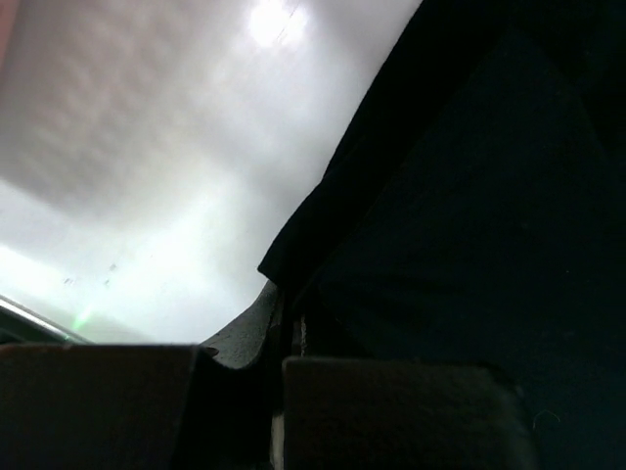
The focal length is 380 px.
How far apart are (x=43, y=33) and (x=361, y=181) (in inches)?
4.37

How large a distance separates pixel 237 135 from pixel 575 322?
6.08 inches

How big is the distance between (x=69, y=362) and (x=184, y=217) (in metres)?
0.135

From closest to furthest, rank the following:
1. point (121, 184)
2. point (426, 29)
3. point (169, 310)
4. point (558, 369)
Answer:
point (426, 29)
point (121, 184)
point (558, 369)
point (169, 310)

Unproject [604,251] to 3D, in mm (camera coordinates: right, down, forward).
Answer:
(104, 5, 134)

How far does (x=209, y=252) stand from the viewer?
0.174 m

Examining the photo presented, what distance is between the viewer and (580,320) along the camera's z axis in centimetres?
15.6

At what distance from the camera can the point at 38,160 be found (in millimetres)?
153

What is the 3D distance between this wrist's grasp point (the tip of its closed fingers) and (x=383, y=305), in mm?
38

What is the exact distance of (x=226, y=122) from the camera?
0.424 feet

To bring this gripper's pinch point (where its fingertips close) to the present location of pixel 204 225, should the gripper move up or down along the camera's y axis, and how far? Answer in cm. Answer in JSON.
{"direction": "up", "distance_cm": 2.3}

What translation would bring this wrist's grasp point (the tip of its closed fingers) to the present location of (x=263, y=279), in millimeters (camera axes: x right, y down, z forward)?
(-17, 2, 31)

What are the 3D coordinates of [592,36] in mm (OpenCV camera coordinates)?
(71, -50, 95)

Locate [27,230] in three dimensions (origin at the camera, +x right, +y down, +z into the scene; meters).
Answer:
(-0.138, -0.003, 0.184)

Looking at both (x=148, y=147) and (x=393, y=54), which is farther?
(x=148, y=147)

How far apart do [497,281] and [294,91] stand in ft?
0.342

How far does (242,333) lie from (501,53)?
0.098m

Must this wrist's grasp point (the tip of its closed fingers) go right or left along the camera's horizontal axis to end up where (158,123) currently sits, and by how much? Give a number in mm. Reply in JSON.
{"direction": "left", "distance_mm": 48}

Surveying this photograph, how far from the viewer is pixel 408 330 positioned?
165 mm

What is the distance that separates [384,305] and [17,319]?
0.232 metres

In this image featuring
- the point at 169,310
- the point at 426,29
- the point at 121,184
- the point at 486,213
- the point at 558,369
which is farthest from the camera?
the point at 169,310

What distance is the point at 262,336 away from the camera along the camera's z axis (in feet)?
0.278

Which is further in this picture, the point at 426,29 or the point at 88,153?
the point at 88,153

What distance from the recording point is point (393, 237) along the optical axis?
13.9cm

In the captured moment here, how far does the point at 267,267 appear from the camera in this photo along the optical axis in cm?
16.4

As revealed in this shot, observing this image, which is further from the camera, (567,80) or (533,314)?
(533,314)

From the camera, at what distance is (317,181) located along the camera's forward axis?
0.139 meters
